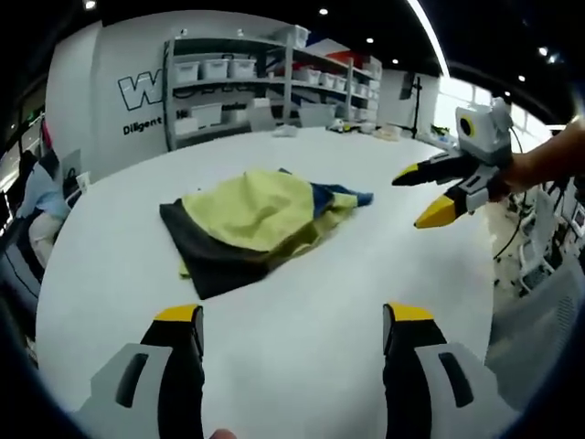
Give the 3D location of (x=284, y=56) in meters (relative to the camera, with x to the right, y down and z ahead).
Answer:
(-0.183, -2.501, 2.213)

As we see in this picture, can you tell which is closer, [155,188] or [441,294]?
[441,294]

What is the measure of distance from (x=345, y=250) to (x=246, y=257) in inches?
5.20

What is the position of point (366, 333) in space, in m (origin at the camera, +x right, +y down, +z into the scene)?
(0.069, 0.111, 0.157)

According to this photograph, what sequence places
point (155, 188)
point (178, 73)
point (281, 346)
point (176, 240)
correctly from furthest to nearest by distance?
point (178, 73)
point (155, 188)
point (176, 240)
point (281, 346)

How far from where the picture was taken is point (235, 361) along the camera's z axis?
130 mm

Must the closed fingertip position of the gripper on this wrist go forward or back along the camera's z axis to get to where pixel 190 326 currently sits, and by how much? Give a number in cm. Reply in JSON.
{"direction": "back", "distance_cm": 5.0}

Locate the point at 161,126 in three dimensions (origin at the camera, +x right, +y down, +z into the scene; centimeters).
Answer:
(-168.2, -114.6, 178.2)

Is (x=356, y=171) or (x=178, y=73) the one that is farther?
(x=178, y=73)

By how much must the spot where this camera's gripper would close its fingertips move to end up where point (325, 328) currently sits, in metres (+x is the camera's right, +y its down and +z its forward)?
(0.031, 0.055, 0.040)

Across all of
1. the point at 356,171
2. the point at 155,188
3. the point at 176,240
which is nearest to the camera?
the point at 176,240

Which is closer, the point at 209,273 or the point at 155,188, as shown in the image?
the point at 209,273

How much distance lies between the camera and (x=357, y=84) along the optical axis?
3139mm

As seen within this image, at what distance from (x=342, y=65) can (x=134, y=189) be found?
3659 millimetres

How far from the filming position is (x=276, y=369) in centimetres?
12.7

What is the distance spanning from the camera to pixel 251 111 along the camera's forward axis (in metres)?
1.991

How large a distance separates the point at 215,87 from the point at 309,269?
9.200 ft

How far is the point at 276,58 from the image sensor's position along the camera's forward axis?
7.778 ft

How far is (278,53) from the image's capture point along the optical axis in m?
2.139

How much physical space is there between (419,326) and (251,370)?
0.136m

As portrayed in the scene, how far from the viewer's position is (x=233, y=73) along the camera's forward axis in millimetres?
1626

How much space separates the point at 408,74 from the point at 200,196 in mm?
2321

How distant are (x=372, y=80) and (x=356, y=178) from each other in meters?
4.854

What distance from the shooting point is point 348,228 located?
0.301 metres

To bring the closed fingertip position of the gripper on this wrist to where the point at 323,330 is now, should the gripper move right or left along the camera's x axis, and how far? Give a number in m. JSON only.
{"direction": "right", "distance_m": 0.028}

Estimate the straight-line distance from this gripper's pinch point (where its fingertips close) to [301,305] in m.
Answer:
0.074

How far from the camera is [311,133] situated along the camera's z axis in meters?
1.052
